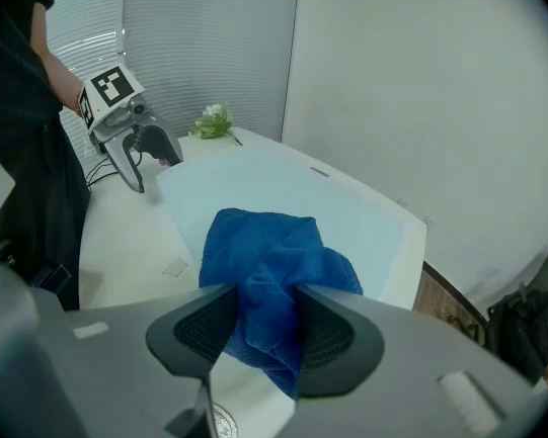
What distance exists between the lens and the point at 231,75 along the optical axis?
2.206 ft

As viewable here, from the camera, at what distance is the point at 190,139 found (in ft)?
1.590

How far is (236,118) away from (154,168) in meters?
0.790

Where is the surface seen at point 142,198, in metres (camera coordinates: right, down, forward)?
(-0.263, -0.037, 0.245)

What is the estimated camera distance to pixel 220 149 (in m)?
0.438

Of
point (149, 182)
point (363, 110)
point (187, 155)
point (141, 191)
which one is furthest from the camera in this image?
point (363, 110)

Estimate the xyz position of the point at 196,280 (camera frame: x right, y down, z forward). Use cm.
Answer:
(-9.0, 7.3, 16.0)

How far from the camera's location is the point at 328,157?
1.181m

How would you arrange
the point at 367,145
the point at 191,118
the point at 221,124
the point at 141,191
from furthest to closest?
the point at 367,145
the point at 191,118
the point at 221,124
the point at 141,191

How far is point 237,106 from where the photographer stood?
0.839m

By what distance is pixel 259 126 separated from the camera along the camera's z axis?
41.79 inches

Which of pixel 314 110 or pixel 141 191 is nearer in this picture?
pixel 141 191

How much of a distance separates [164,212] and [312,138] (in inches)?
49.28

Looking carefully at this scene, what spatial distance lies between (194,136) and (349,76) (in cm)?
106.1

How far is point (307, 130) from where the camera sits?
3.742 ft

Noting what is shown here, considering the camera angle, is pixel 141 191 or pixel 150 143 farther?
pixel 150 143

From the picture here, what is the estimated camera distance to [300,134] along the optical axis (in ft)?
3.899

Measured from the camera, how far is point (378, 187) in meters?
1.086

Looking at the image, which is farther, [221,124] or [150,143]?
[221,124]

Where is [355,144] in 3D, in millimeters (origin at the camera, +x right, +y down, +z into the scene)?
(615, -555, 1003)

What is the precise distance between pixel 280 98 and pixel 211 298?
136.3 centimetres

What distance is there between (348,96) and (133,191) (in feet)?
4.183

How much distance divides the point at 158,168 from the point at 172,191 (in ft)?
0.783
